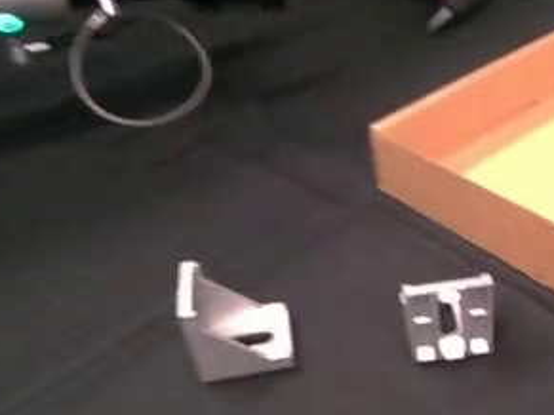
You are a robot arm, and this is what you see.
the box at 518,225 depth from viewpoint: 33 cm
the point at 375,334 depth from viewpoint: 33 cm
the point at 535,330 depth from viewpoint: 31 cm
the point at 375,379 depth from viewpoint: 31 cm
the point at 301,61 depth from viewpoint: 58 cm
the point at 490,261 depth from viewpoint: 35 cm
